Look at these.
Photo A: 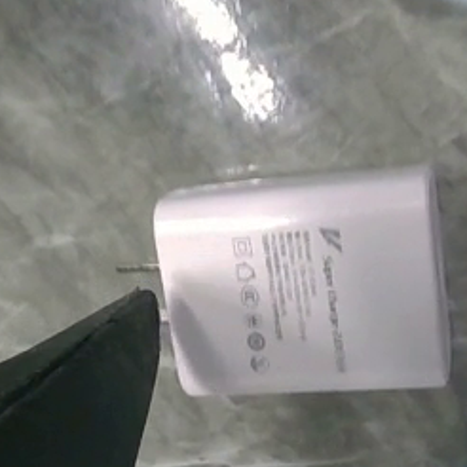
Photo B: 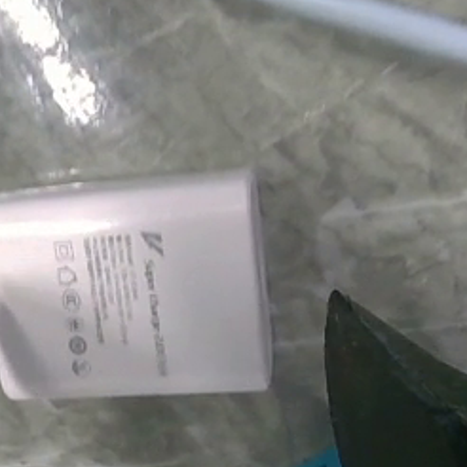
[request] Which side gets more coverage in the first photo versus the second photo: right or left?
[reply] left
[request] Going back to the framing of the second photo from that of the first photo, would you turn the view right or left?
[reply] right
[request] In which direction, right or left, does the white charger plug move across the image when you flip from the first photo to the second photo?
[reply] left
